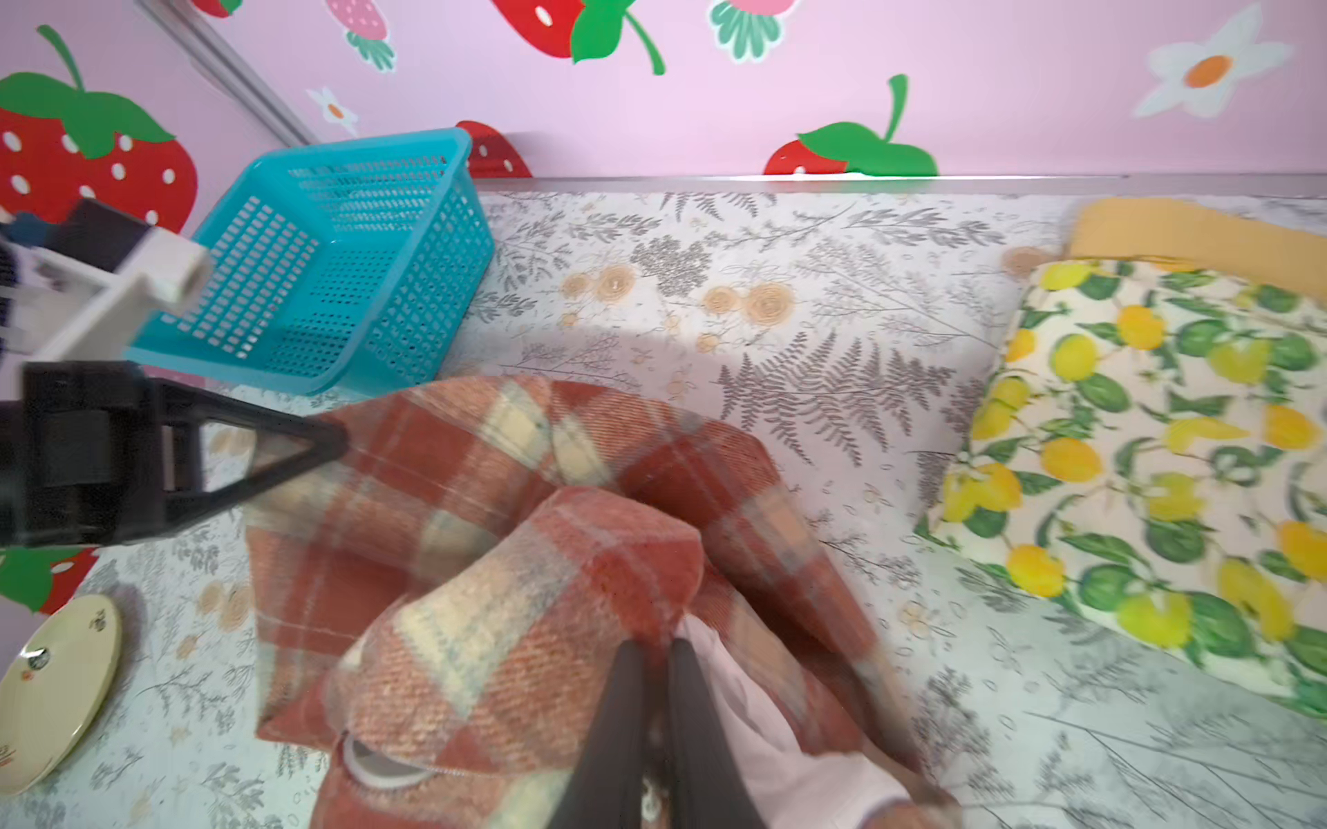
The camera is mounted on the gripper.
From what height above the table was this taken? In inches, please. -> 12.3
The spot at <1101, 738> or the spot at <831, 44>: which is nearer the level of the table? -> spot at <1101, 738>
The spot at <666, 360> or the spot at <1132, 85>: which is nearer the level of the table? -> spot at <666, 360>
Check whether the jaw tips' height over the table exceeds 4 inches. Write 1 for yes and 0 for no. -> 1.
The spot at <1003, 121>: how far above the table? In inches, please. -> 0.8
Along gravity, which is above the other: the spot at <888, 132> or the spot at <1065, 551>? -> spot at <1065, 551>
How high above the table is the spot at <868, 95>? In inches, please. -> 1.9
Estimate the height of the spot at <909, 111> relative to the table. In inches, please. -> 1.4
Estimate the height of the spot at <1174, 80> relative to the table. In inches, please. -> 1.7
